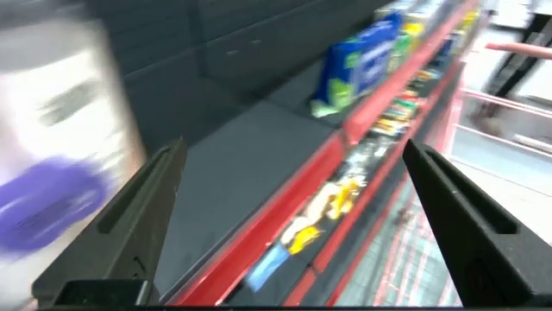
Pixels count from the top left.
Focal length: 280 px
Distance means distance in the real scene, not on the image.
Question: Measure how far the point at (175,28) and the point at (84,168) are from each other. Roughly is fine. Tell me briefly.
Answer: About 358 millimetres, straight-line.

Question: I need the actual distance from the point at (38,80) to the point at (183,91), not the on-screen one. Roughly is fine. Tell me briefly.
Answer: 330 millimetres

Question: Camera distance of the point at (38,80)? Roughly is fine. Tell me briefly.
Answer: It's roughly 194 millimetres from the lens.

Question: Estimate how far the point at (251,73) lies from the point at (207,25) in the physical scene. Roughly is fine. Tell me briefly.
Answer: It comes to 125 millimetres.

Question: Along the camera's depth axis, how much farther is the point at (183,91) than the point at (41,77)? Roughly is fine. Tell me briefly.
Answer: 321 millimetres, approximately.

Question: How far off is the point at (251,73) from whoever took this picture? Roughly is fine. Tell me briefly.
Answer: 563 millimetres or so.

